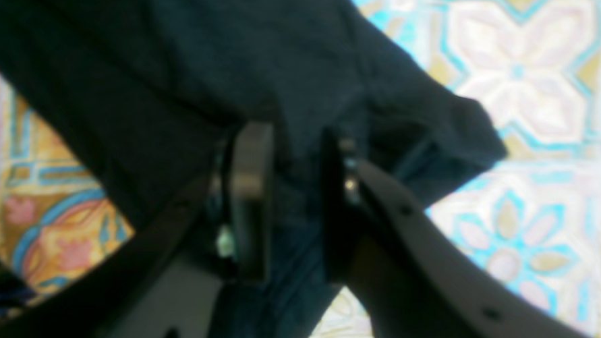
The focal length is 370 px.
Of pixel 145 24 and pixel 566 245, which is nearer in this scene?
pixel 145 24

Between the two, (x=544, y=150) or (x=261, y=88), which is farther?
(x=544, y=150)

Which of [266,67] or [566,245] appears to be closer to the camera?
[266,67]

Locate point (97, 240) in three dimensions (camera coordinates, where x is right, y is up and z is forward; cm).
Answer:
(-9.1, -3.2, 16.2)

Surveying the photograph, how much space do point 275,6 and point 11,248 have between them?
0.512 ft

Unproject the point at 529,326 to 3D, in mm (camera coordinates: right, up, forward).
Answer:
(33, -23, 54)

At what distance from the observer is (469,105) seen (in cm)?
16.1

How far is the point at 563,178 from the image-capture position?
0.578 feet

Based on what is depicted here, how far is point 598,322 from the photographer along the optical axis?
180 millimetres

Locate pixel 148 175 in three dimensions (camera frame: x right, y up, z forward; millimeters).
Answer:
(-59, -3, 142)

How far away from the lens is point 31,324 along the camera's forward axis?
5.1cm

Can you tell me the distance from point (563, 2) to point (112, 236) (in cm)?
23.3

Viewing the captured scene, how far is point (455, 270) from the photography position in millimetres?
65

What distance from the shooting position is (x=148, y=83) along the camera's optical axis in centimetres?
14.4

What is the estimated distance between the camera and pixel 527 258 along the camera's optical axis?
176 millimetres

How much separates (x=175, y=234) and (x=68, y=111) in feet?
0.342

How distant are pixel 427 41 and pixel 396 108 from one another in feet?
0.148

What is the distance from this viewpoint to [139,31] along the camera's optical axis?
143 mm

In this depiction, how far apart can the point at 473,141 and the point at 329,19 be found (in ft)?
0.249

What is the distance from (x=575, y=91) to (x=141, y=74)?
0.193 meters

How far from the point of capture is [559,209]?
17.6cm
